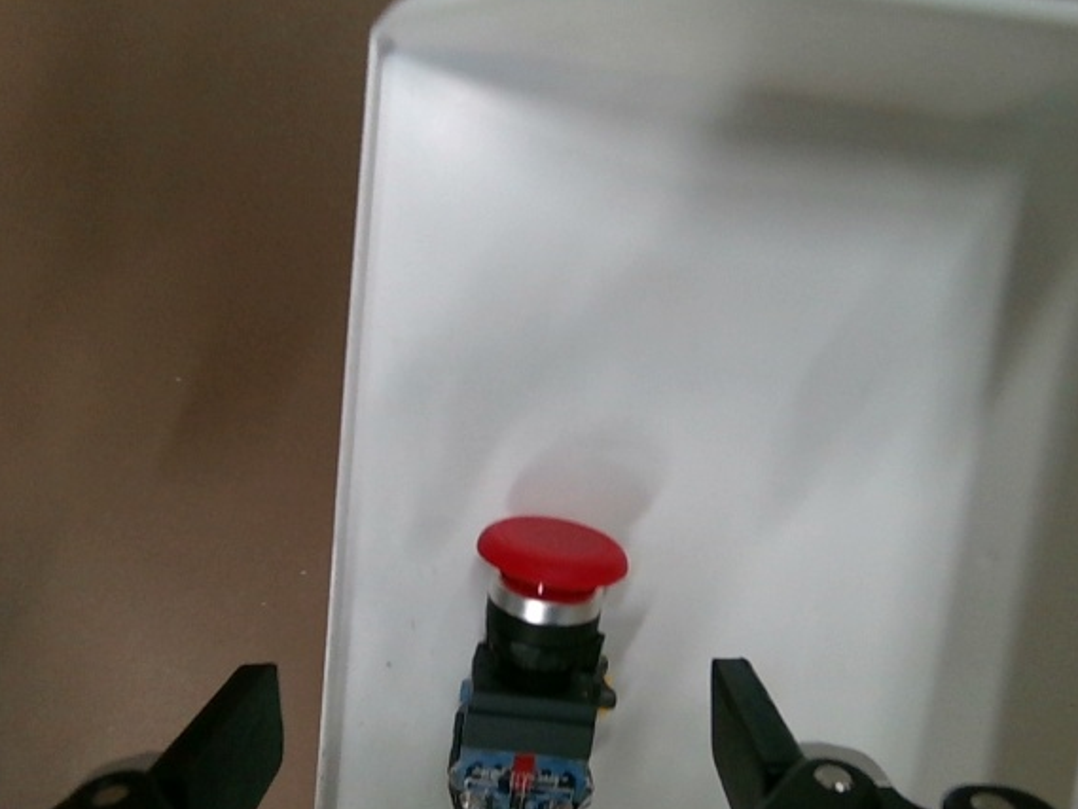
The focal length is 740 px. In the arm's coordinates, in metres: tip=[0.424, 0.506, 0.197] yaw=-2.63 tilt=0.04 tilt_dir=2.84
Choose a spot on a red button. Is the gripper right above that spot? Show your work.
Red button: at (554, 559)
Spot straight below the gripper: (498, 625)
Gap right in the image ≈ 0.014 m
Gap up in the image ≈ 0.017 m
Image right, in the arm's axes = (cos(yaw), sin(yaw)) = (cos(-2.63), sin(-2.63)) = (-0.872, -0.490)
Image up, in the arm's axes = (-sin(yaw), cos(yaw)) = (0.490, -0.872)
Move = gap right * image right + gap up * image up = 0.014 * (-0.872, -0.490) + 0.017 * (0.490, -0.872) = (-0.004, -0.022) m
New position = tip + move = (0.424, 0.506) + (-0.004, -0.022) = (0.420, 0.484) m
Distance to move = sqrt((-0.004)^2 + (-0.022)^2) = 0.022 m
Lined up (within 0.02 m)? 0.022 >= 0.02, so no
